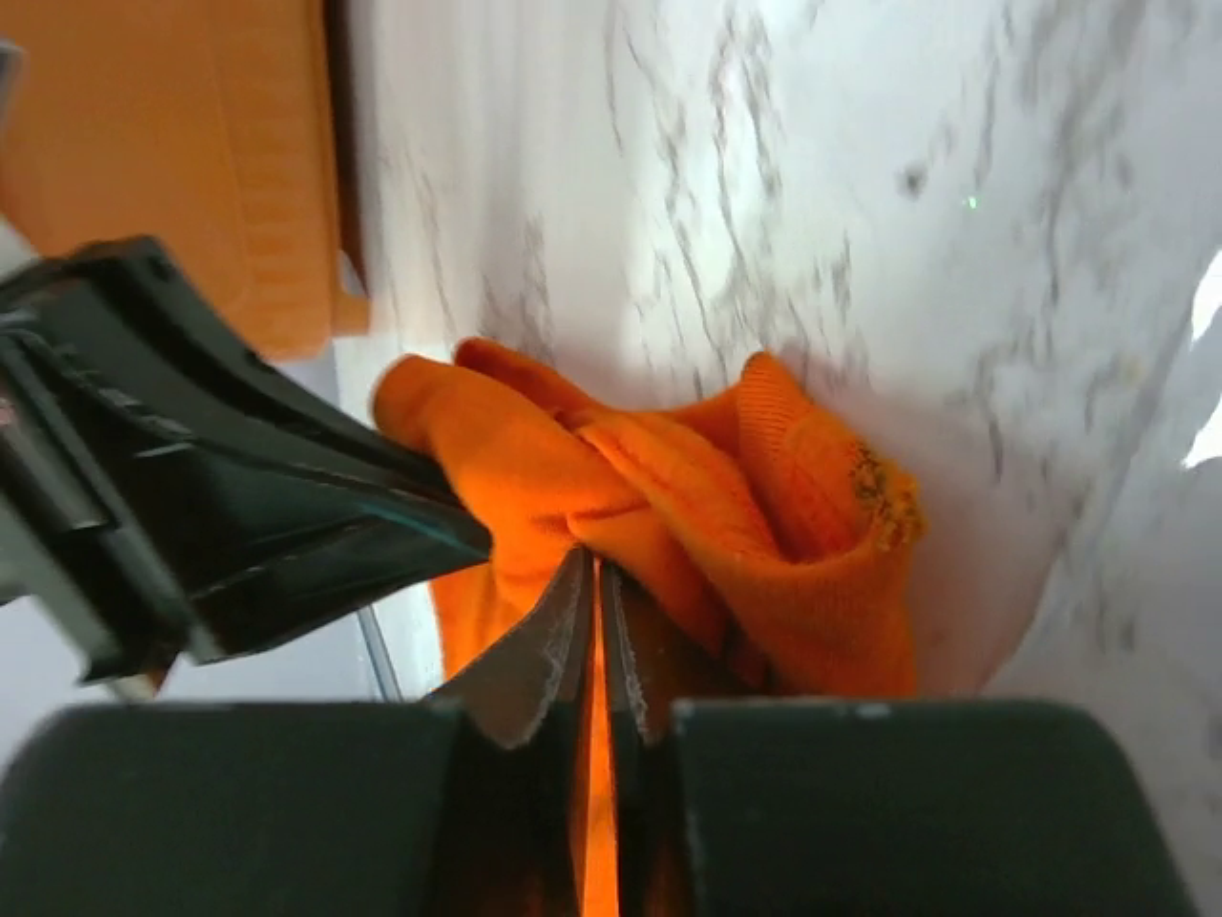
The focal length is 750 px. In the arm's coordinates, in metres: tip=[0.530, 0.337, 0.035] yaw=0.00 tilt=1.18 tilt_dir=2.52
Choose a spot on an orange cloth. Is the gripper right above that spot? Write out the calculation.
Orange cloth: pixel (745, 505)
Spot straight below the gripper: (683, 545)
Gap right in the picture ≈ 0.034 m
Gap up in the picture ≈ 0.022 m
Picture right, in the arm's axes = (cos(yaw), sin(yaw)) = (cos(0.00), sin(0.00)) = (1.000, 0.000)
Picture up, in the arm's axes = (-sin(yaw), cos(yaw)) = (0.000, 1.000)
Move = gap right · picture right + gap up · picture up = 0.034 · (1.000, 0.000) + 0.022 · (0.000, 1.000) = (0.034, 0.022) m
New position = tip + move = (0.530, 0.337) + (0.034, 0.022) = (0.564, 0.359) m
Length of the move = √(0.034² + 0.022²) = 0.040 m
Lined up (within 0.02 m)? 0.040 ≥ 0.02, so no
